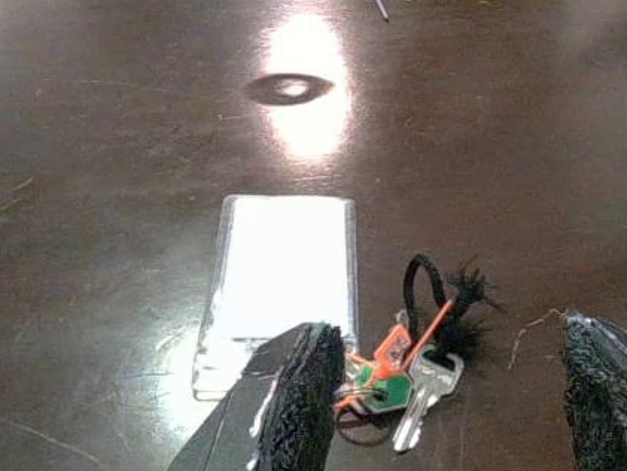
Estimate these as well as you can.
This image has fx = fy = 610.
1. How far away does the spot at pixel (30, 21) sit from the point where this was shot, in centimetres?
approx. 42.7 centimetres
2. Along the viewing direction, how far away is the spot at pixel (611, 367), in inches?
approx. 3.4 inches
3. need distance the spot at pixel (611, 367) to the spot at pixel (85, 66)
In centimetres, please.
approx. 36.9 centimetres
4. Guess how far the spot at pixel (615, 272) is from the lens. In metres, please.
approx. 0.265 metres
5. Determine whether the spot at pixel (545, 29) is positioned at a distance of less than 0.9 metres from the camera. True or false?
true
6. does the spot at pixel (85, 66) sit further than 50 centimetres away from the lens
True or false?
false
